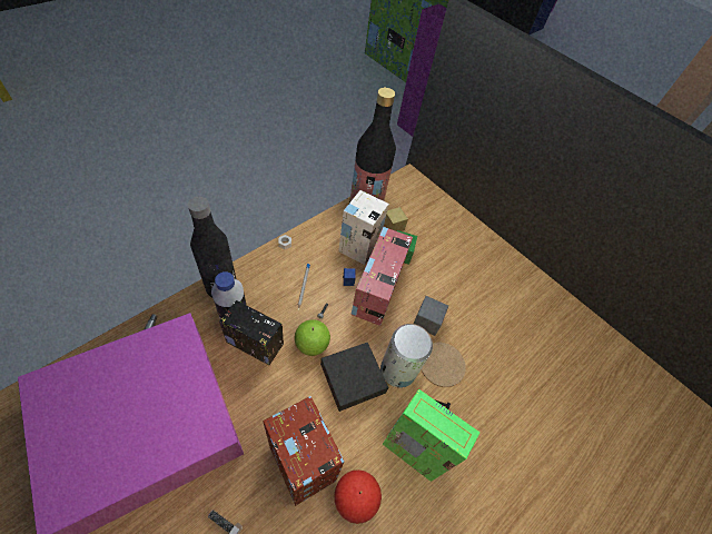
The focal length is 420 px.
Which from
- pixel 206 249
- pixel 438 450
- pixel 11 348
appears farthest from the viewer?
pixel 11 348

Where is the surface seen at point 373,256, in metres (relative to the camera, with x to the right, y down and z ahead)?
(0.032, -0.020, 0.782)

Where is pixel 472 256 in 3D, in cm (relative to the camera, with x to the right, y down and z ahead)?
(25.6, -2.3, 93.2)

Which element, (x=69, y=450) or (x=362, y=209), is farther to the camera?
(x=362, y=209)

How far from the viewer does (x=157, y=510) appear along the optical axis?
1.978 ft

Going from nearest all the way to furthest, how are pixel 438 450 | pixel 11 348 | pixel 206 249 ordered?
1. pixel 438 450
2. pixel 206 249
3. pixel 11 348

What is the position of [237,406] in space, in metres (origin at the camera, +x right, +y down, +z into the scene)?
(-0.195, 0.229, 0.696)

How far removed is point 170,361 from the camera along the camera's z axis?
0.645 meters

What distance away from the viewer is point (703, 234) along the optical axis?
0.652 meters

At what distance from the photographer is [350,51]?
2506mm

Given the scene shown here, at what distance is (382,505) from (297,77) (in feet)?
7.194

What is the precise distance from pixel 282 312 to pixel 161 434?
292 millimetres

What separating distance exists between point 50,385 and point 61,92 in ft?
6.489

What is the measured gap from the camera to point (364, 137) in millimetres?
798

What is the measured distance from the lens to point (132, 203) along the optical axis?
1681 mm

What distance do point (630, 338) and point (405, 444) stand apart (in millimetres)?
539

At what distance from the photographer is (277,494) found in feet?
2.067

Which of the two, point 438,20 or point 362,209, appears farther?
point 438,20

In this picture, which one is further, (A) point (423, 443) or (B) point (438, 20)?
(B) point (438, 20)

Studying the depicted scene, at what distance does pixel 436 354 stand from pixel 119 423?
518 mm

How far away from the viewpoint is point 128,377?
2.046 ft

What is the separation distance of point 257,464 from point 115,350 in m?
0.278

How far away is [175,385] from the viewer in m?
0.624
